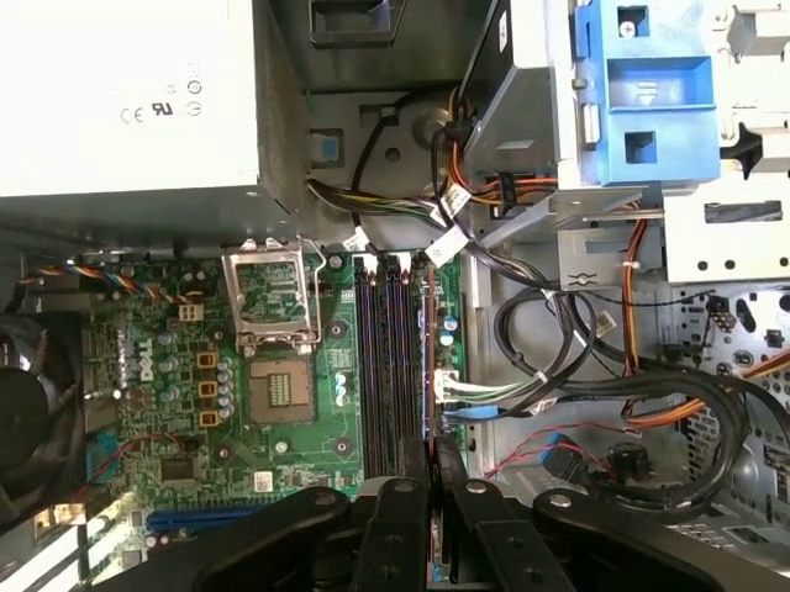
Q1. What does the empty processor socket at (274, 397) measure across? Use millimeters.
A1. Roughly 40 mm.

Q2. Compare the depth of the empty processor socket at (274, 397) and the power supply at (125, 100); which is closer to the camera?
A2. The power supply.

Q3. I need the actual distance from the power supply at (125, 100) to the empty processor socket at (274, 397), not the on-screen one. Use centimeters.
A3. Roughly 19.4 cm.

